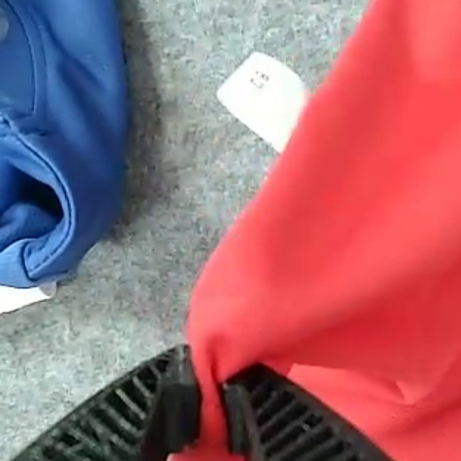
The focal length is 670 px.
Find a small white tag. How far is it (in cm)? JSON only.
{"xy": [267, 92], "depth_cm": 21.3}
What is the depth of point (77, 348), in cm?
22.4
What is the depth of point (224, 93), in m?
0.216
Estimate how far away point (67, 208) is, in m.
0.168
